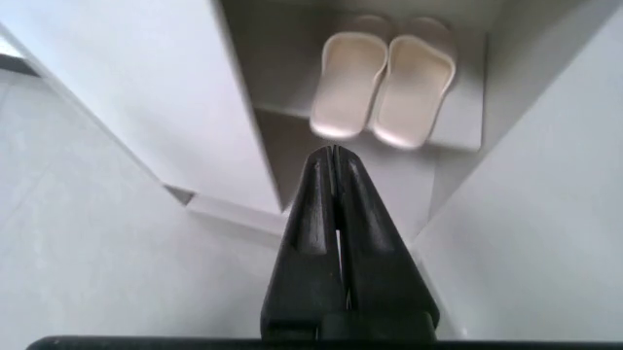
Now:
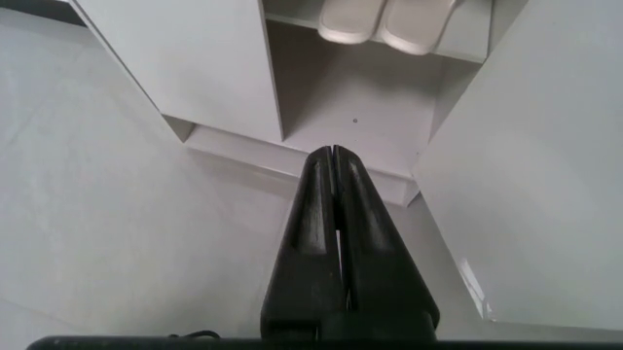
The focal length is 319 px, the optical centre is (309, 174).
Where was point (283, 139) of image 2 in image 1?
[282, 210]
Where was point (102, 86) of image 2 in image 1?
[109, 148]
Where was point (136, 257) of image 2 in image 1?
[132, 329]
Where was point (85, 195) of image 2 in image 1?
[85, 262]
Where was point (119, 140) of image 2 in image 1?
[121, 203]
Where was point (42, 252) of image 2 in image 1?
[37, 323]
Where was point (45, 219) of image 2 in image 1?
[43, 287]
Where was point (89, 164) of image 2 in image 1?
[91, 229]
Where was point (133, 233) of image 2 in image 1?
[130, 303]
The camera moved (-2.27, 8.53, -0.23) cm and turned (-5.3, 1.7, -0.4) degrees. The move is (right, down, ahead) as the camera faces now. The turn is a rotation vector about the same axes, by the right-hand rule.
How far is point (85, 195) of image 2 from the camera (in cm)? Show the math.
Match in image 1: (85, 262)
Lens distortion: small
Corrected for the turn = (85, 262) rotated by (5.3, -1.7, 0.4) degrees = (75, 231)
Parallax in y = 231 − 195 = 36 px
Pixels from centre = 231 − 174 = 57 px
Depth = (focal length × move down − pixels from centre × move ahead) / parallax = (319 × 8.53 − 57 × (-0.23)) / 36 = (2721.07 − (-13.11)) / 36 = 2734.18 / 36 = 75.9 cm
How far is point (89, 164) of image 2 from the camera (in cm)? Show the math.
Match in image 1: (91, 229)
Lens distortion: small
Corrected for the turn = (91, 229) rotated by (5.3, -1.7, 0.4) degrees = (79, 198)
Parallax in y = 198 − 164 = 34 px
Pixels from centre = 198 − 174 = 24 px
Depth = (focal length × move down − pixels from centre × move ahead) / parallax = (319 × 8.53 − 24 × (-0.23)) / 34 = (2721.07 − (-5.52)) / 34 = 2726.59 / 34 = 80.2 cm
